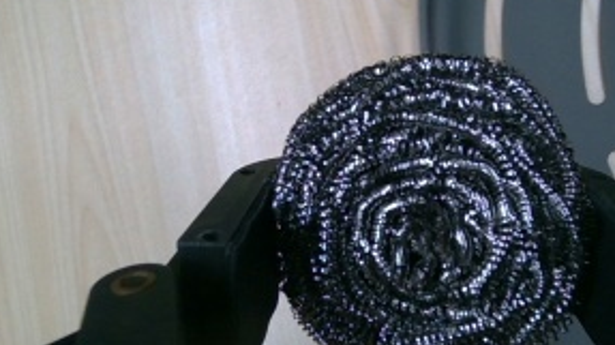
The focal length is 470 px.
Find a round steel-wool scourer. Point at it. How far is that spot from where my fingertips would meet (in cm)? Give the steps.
Where the fingertips would meet: pixel (406, 183), depth ≈ 11.2 cm
Round steel-wool scourer: pixel (431, 202), depth ≈ 6.4 cm
Ahead = object depth - fingertip depth = 6.4 - 11.2 = -4.8 cm
Right of the fingertips ≈ 0.0 cm
Down from the fingertips ≈ 0.0 cm
Straight-line distance = √(ahead² + right² + down²) = √((-4.8)² + 0.0² + 0.0²) = 4.8 cm
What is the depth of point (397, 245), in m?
0.07
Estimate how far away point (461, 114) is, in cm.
6.5
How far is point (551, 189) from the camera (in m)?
0.07
